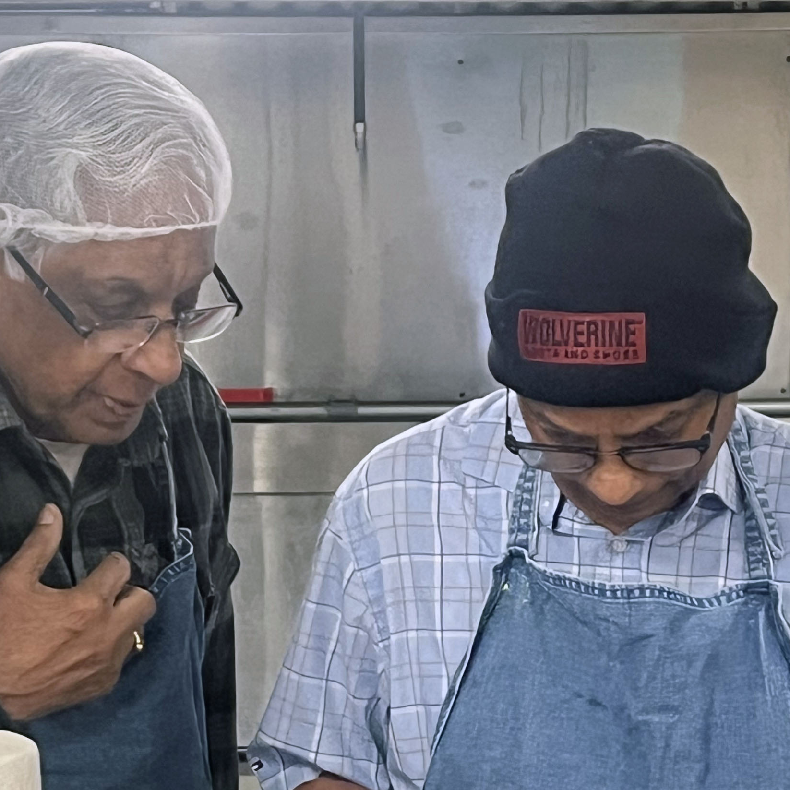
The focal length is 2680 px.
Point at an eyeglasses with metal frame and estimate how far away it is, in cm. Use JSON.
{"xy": [140, 325], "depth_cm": 209.9}
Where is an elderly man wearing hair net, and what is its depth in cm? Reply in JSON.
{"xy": [62, 479], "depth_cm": 210.2}
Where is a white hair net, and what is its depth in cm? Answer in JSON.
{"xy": [72, 154], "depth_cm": 206.3}
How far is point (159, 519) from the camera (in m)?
2.156
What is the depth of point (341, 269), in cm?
236.5
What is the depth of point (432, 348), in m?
2.402
